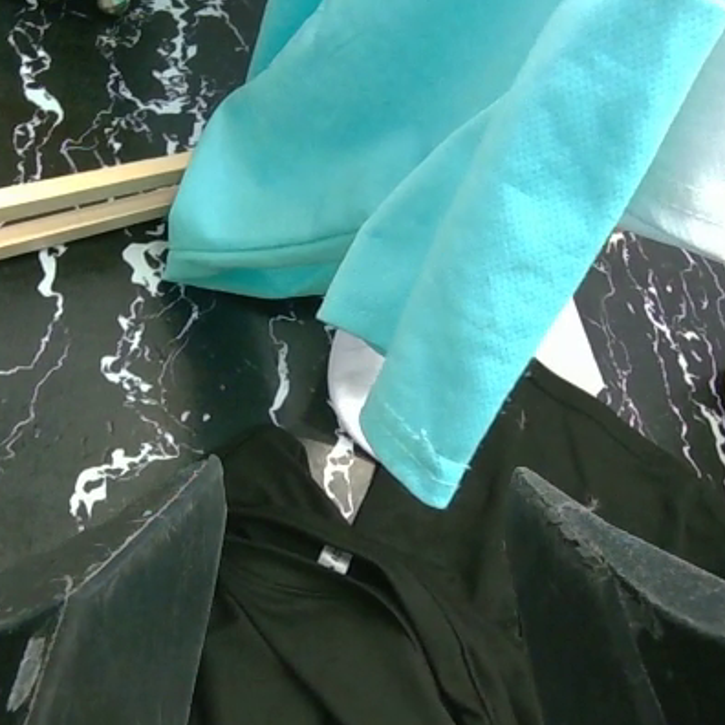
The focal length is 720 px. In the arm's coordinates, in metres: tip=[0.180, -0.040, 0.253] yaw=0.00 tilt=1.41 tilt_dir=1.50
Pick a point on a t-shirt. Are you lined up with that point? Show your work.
T-shirt: pixel (630, 451)
Where the gripper would land if lowered straight down: (175, 658)
Error right in the image ≈ 0.298 m
Error up in the image ≈ 0.160 m
Image right, in the arm's axes = (cos(yaw), sin(yaw)) = (cos(0.00), sin(0.00)) = (1.000, 0.000)
Image up, in the arm's axes = (-sin(yaw), cos(yaw)) = (0.000, 1.000)
Move = error right × image right + error up × image up = 0.298 × (1.000, 0.000) + 0.160 × (0.000, 1.000) = (0.298, 0.160) m
Goal = tip + move = (0.180, -0.040) + (0.298, 0.160) = (0.478, 0.120) m
Distance to move = √(0.298² + 0.160²) = 0.338 m
Lined up (within 0.02 m)? 0.338 ≥ 0.02, so no
